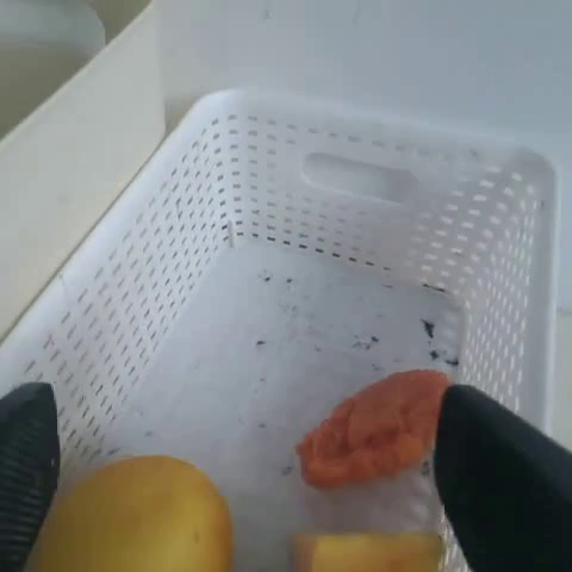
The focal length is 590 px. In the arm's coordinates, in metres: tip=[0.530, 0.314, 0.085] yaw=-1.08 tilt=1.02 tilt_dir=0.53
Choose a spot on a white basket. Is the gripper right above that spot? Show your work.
White basket: pixel (367, 179)
Spot straight below the gripper: (254, 550)
Error right in the image ≈ 0.053 m
Error up in the image ≈ 0.141 m
Image right, in the arm's axes = (cos(yaw), sin(yaw)) = (cos(-1.08), sin(-1.08)) = (0.471, -0.882)
Image up, in the arm's axes = (-sin(yaw), cos(yaw)) = (0.882, 0.471)
Move = error right × image right + error up × image up = 0.053 × (0.471, -0.882) + 0.141 × (0.882, 0.471) = (0.149, 0.020) m
Goal = tip + move = (0.530, 0.314) + (0.149, 0.020) = (0.679, 0.334) m
Length of the move = √(0.149² + 0.020²) = 0.150 m
Lined up (within 0.02 m)? 0.150 ≥ 0.02, so no
